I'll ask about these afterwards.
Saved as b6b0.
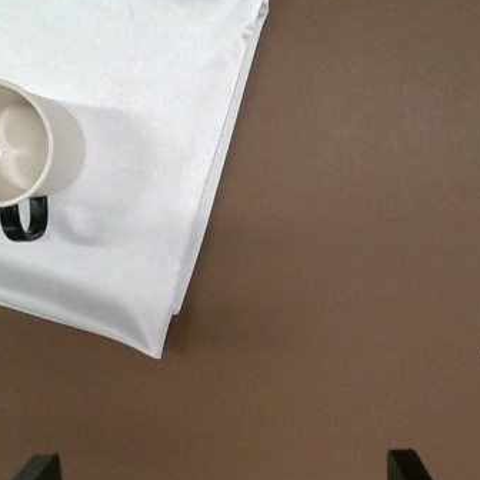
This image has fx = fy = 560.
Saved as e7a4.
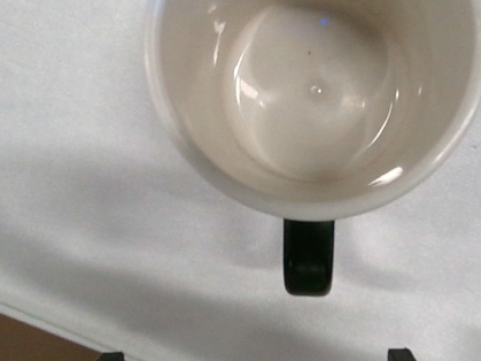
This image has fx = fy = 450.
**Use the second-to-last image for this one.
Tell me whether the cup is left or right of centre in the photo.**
left

